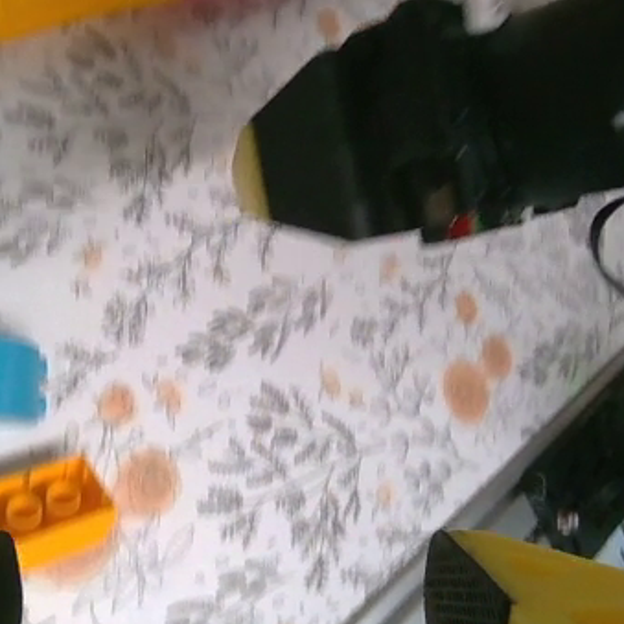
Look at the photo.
Prompt: From the camera's perspective, does the orange lego at column 41, row 505 sit right or left of the hand?
Response: Left

Prompt: Holding the gripper in place, does the small blue lego at column 2, row 378 have to shift left to align with it horizontally? (Y/N)
Response: N

Prompt: Is advancing the gripper 0.1 meters enough to take its fingertips past the orange lego at column 41, row 505? (Y/N)
Response: N

Prompt: On the screen, to get to the small blue lego at column 2, row 378, which vertical direction does the orange lego at column 41, row 505 need to take?
Response: Up

